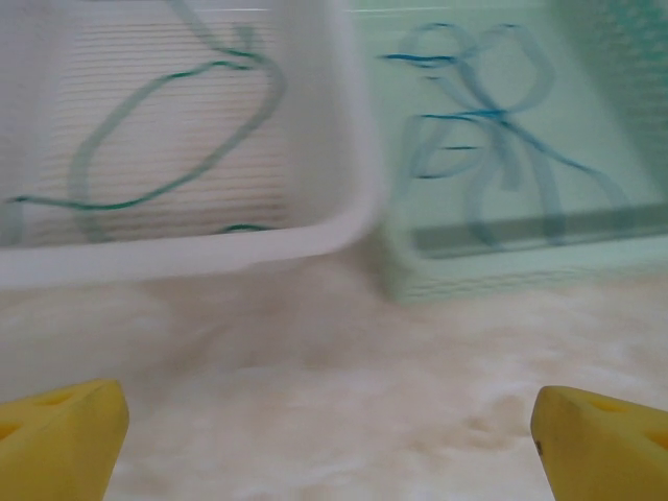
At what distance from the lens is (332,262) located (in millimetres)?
285

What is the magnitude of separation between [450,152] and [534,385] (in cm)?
18.3

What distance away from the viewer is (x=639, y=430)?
0.07 metres

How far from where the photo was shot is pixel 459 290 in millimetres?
275

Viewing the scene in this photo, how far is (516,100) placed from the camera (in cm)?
36.1

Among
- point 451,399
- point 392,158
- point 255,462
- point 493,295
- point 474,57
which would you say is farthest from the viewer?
point 474,57

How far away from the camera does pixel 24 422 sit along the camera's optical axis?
0.233 feet

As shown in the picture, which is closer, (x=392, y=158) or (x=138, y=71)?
(x=392, y=158)

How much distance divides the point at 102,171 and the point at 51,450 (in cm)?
27.7

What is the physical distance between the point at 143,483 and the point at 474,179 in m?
0.30

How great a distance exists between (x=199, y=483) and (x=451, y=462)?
14.0cm

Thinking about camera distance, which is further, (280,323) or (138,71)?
(138,71)

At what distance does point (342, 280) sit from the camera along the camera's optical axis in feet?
0.92

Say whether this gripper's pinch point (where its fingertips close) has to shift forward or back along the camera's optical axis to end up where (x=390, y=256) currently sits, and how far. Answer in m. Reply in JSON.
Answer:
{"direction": "forward", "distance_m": 0.128}

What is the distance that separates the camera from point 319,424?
0.779ft

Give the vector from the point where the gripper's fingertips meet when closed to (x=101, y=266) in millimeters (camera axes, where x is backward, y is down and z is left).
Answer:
(-70, -29, 91)

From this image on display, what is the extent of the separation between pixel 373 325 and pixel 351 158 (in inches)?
4.63

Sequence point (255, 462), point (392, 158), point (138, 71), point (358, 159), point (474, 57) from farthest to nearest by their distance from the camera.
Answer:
point (474, 57) → point (138, 71) → point (392, 158) → point (255, 462) → point (358, 159)

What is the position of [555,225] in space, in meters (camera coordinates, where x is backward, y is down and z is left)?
(-0.303, -0.021, -0.170)

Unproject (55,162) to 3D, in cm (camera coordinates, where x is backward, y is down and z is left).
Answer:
(-30.4, -6.9, 20.3)

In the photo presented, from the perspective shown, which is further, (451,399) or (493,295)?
(493,295)

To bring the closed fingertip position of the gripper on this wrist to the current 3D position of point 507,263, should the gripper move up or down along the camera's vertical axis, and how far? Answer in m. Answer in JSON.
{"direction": "up", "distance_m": 0.030}

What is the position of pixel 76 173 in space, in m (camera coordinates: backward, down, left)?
(-0.301, -0.059, 0.185)

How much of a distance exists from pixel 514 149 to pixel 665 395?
200mm

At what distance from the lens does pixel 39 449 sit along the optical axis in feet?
0.22

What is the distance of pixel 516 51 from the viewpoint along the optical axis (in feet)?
1.28

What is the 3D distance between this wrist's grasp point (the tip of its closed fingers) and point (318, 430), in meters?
0.16
